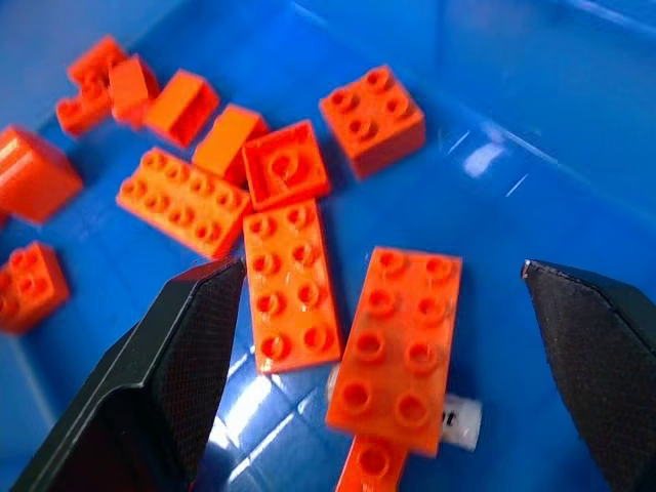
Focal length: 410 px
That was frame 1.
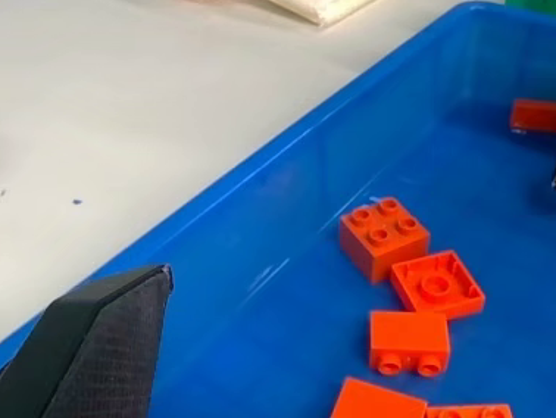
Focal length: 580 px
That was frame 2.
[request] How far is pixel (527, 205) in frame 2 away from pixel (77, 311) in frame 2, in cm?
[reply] 26.4
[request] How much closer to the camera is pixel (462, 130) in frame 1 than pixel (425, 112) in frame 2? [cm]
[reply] 18.1
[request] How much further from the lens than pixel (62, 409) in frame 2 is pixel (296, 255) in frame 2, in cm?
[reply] 21.1
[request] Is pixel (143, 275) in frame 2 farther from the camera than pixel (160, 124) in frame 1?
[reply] No.
